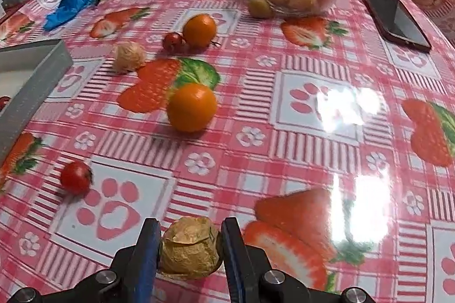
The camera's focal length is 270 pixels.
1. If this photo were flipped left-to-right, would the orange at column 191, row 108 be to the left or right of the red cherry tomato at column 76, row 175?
left
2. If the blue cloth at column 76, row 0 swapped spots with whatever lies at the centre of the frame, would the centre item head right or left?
left
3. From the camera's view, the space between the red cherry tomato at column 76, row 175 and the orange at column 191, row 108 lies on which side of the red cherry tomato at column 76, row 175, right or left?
right
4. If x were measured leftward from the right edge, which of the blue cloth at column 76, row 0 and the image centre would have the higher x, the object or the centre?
the object
